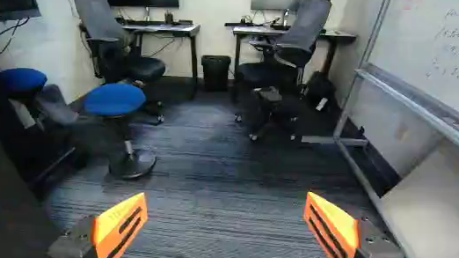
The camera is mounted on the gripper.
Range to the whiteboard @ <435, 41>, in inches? Around 34.7 in.
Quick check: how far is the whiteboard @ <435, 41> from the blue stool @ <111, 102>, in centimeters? Around 156.2 cm.
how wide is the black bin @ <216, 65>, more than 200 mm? Yes.
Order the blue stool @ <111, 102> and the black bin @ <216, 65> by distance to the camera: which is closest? The blue stool.
